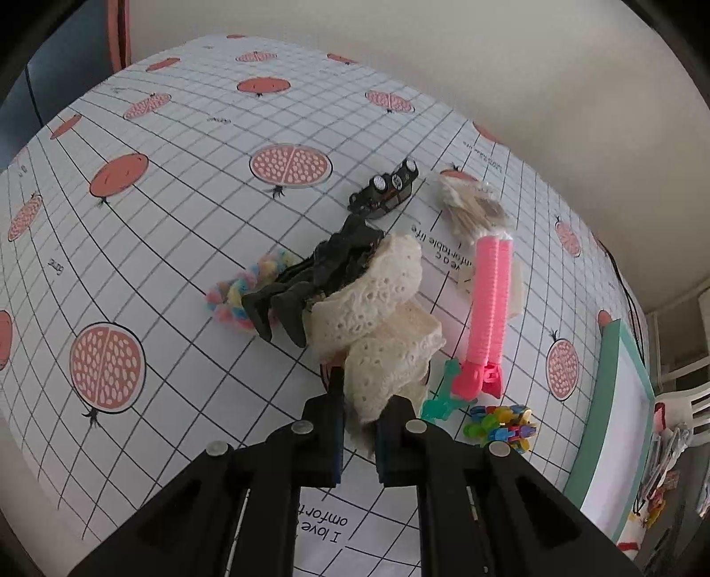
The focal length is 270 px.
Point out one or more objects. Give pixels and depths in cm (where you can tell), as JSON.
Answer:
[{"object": "desk", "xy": [176, 212], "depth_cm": 16.7}, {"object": "pastel ring", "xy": [241, 292]}, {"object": "black toy car", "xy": [387, 191], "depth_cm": 18.3}, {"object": "cream lace cloth", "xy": [382, 324]}, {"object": "clear packet", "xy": [471, 204]}]

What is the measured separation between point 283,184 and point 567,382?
32.6 cm

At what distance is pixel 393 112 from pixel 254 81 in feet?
0.648

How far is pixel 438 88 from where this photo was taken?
383 millimetres

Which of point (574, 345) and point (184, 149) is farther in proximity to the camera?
point (574, 345)

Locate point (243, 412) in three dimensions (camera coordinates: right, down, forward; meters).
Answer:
(-0.062, 0.060, 0.136)

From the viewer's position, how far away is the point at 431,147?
0.275 metres

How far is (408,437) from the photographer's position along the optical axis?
73mm

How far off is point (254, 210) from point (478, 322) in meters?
0.174

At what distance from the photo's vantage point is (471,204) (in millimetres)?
208

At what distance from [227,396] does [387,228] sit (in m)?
0.164

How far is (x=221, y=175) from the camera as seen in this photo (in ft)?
0.618

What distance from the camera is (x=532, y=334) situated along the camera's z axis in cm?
21.2

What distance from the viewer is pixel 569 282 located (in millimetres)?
262

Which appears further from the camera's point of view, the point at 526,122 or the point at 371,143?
the point at 526,122

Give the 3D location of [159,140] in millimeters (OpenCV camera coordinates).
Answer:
(-200, -171, 188)

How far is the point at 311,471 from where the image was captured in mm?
64

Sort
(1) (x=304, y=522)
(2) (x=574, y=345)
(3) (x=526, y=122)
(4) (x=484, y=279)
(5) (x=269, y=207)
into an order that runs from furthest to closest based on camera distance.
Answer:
(3) (x=526, y=122), (2) (x=574, y=345), (5) (x=269, y=207), (4) (x=484, y=279), (1) (x=304, y=522)
